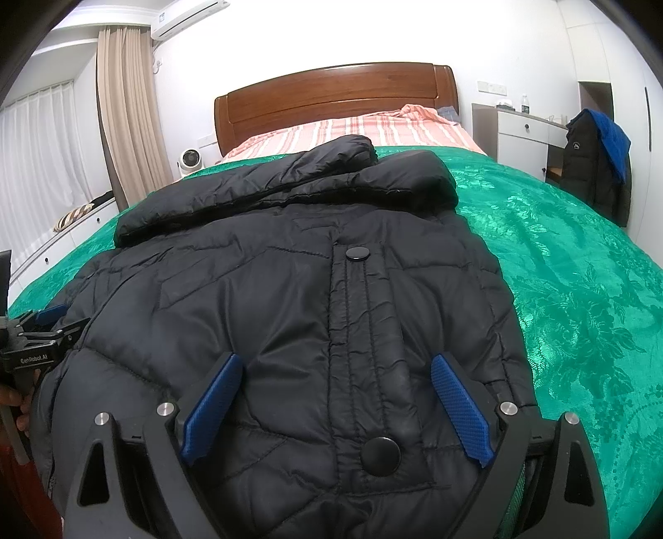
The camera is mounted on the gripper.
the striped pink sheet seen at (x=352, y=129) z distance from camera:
1.343 m
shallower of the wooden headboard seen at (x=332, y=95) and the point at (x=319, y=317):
the point at (x=319, y=317)
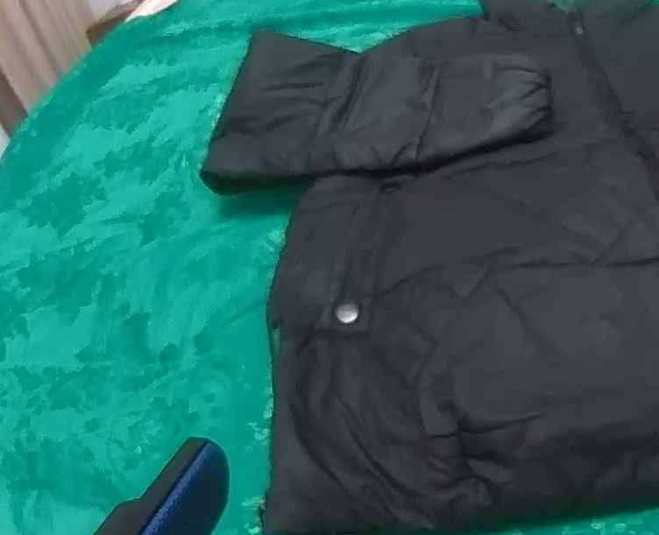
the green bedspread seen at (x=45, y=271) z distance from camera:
0.523 m
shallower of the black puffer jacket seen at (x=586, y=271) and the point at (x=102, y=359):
the black puffer jacket seen at (x=586, y=271)
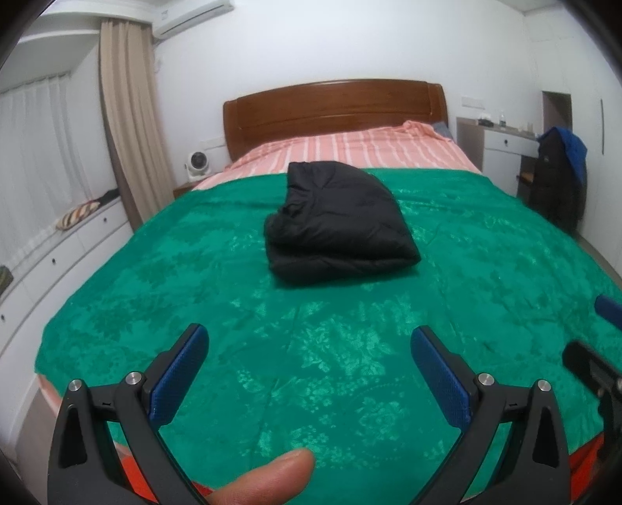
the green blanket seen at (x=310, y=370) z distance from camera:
0.269 m
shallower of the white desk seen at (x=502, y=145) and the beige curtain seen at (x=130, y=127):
the white desk
